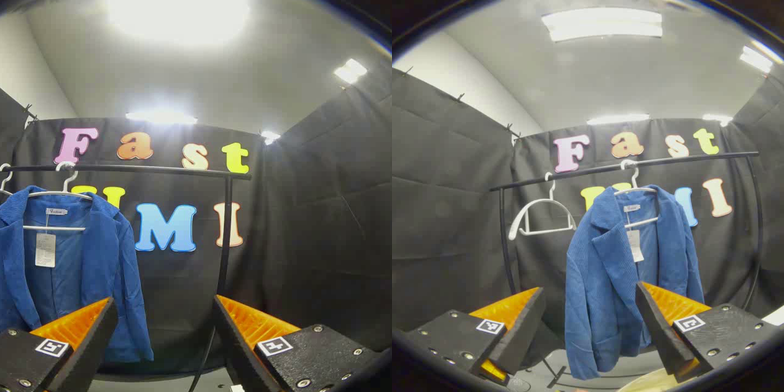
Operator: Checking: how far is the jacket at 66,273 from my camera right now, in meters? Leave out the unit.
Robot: 0.373
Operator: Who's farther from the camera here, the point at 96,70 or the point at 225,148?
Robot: point at 96,70
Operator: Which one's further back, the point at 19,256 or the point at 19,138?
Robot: point at 19,138
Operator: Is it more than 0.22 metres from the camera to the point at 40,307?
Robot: yes
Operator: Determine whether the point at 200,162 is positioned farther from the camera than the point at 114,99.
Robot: no
